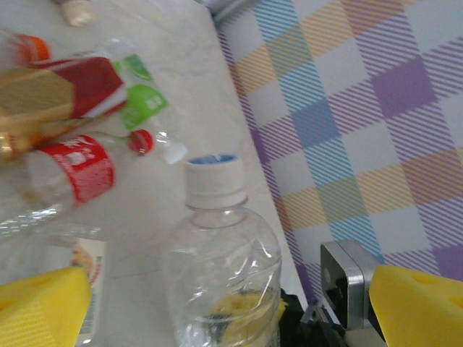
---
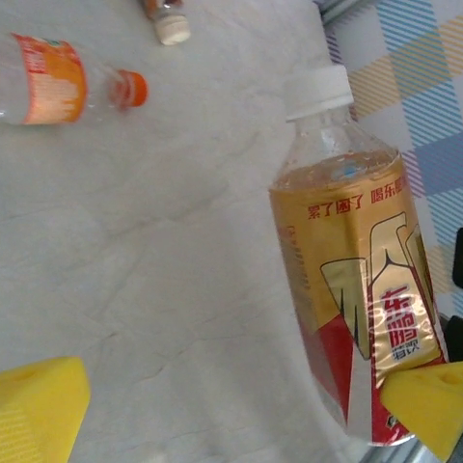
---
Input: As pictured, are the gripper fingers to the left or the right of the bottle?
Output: left
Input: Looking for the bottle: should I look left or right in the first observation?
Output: left
